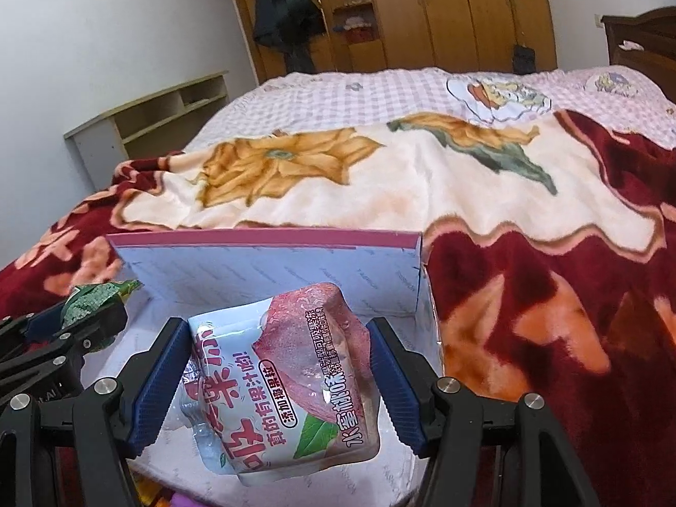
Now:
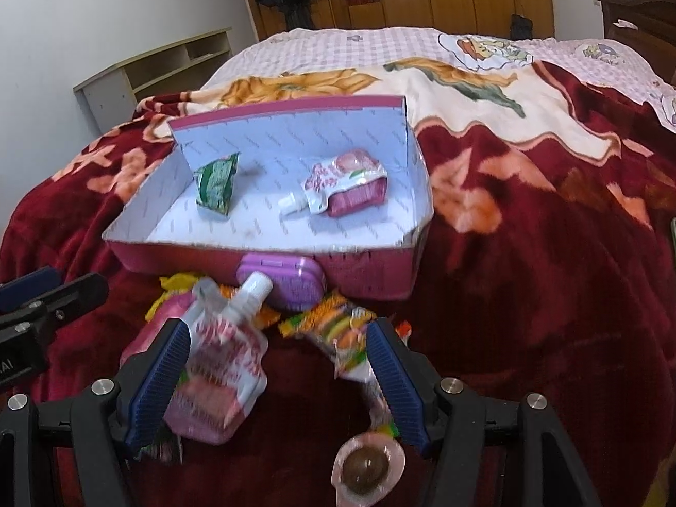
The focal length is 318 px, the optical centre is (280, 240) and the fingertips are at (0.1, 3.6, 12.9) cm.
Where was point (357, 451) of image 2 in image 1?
out of view
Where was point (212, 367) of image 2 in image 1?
out of view
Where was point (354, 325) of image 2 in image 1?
out of view
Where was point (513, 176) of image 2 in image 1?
[559, 343]
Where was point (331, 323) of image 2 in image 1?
out of view
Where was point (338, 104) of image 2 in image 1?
[320, 240]
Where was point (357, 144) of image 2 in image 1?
[347, 287]
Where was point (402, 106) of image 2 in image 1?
[415, 245]
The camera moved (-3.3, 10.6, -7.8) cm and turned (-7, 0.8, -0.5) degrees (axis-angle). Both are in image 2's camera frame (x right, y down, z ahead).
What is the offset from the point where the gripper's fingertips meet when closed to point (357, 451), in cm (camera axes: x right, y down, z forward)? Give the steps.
In image 1: out of view, so can't triangulate
Estimated depth ≈ 14.1 cm
Right of the camera ≈ 4.2 cm
Down from the camera ≈ 11.4 cm
Offset = (right, down, depth) - fingertips = (4.2, 11.4, 14.1) - (0.1, 3.6, 12.9) = (4.1, 7.8, 1.2) cm
Between the fingers? no
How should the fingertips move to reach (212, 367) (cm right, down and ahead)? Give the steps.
In image 1: out of view, so can't triangulate
Estimated depth ≈ 15.6 cm
Right of the camera ≈ -3.6 cm
Down from the camera ≈ 6.7 cm
Offset = (right, down, depth) - fingertips = (-3.6, 6.7, 15.6) - (0.1, 3.6, 12.9) = (-3.7, 3.1, 2.7) cm
Between the fingers? no
